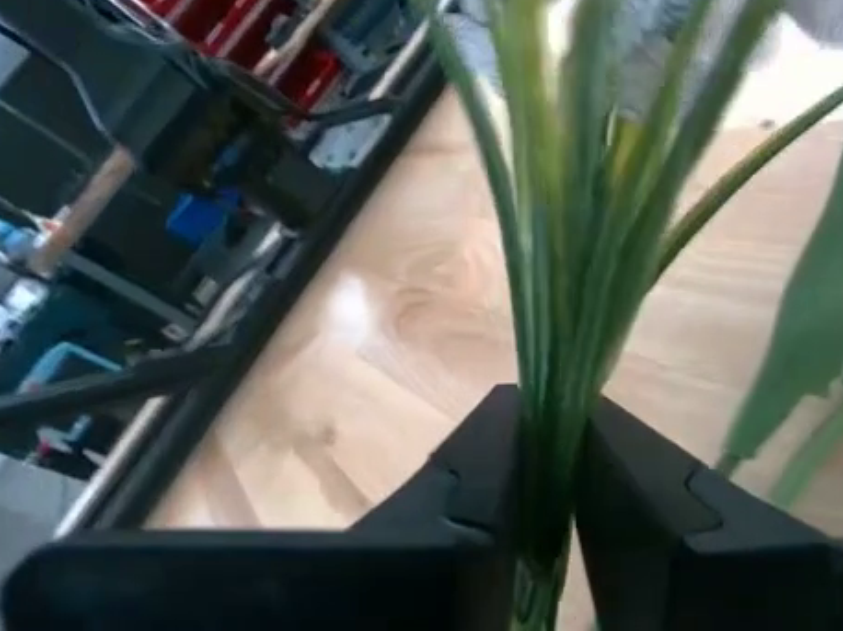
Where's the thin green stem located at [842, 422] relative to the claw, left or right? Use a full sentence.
In this image, the thin green stem located at [842, 422] sits on the gripper's right.
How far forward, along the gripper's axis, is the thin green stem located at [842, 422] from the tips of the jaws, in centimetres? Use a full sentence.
Ignoring sideways offset, the thin green stem located at [842, 422] is ahead of the fingertips along the gripper's axis by 2.3 centimetres.
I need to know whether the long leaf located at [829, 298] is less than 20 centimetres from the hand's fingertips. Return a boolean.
True
